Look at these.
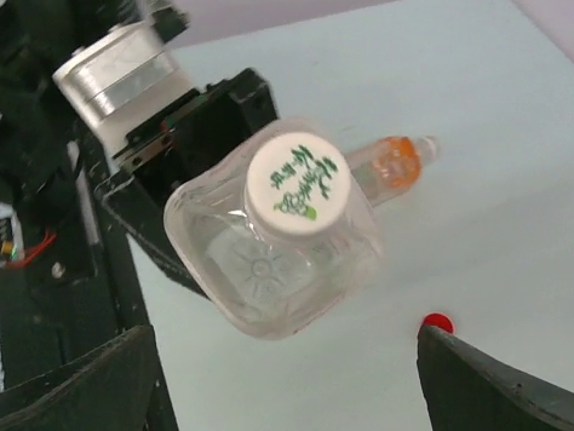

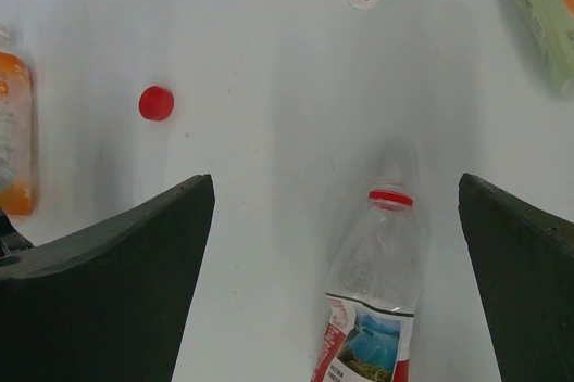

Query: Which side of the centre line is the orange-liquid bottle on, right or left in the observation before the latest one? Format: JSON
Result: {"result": "right"}
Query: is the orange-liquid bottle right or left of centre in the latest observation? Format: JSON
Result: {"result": "left"}
